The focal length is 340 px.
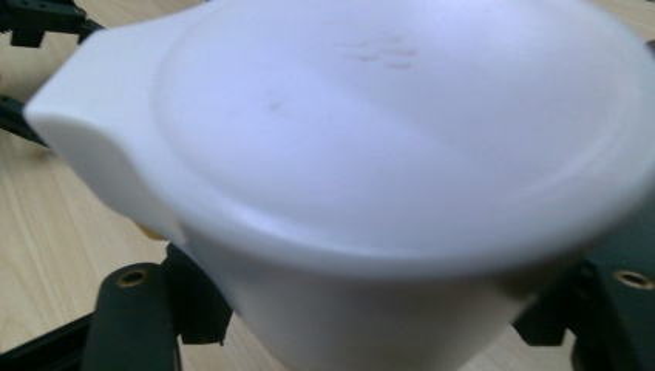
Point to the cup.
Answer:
(386, 178)

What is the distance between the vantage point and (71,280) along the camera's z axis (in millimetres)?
172

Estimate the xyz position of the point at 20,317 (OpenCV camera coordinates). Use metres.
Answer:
(-0.148, 0.064, 0.161)

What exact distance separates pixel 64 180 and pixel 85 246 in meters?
0.064

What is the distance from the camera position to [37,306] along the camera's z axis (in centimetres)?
16.4

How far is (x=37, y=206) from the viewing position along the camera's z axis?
206mm

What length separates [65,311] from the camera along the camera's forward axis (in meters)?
0.162

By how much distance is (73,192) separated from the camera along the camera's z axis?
0.695ft

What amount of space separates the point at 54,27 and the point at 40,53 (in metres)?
0.114

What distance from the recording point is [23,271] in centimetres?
17.8

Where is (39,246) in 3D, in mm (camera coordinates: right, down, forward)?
(-161, 34, 187)

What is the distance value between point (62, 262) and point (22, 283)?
0.062 feet

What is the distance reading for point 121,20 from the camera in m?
0.379

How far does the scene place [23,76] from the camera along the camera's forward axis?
1.005ft
